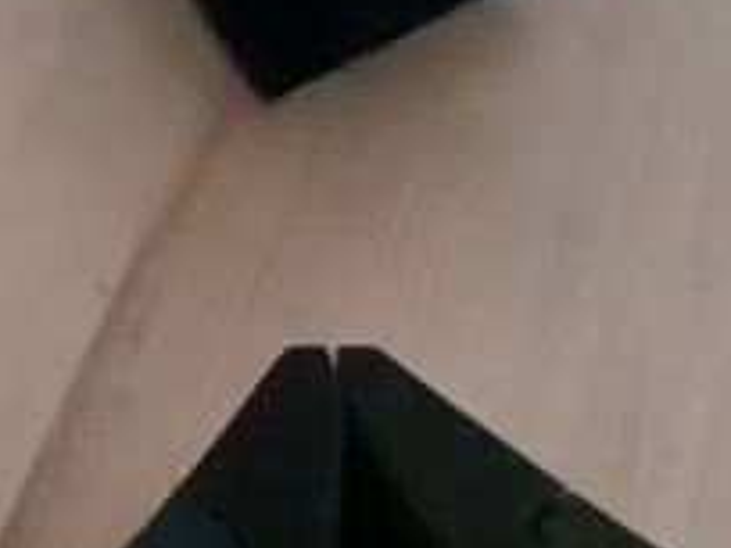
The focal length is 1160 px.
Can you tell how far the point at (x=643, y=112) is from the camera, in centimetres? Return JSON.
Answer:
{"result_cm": 19}
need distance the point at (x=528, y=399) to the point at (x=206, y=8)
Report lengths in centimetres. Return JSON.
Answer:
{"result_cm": 7}
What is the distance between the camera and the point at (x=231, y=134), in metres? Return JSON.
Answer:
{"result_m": 0.17}
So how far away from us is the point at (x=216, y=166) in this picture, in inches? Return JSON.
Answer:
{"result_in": 7}
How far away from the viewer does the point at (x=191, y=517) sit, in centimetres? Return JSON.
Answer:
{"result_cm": 7}
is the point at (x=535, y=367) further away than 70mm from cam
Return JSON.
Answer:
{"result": true}
